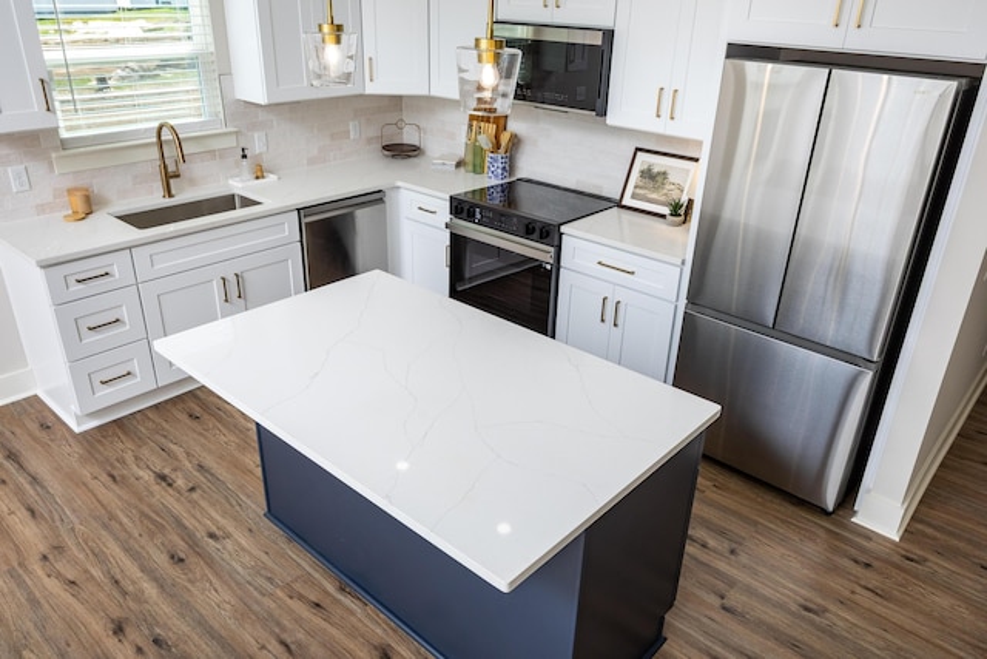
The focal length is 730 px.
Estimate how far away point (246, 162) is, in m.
4.051
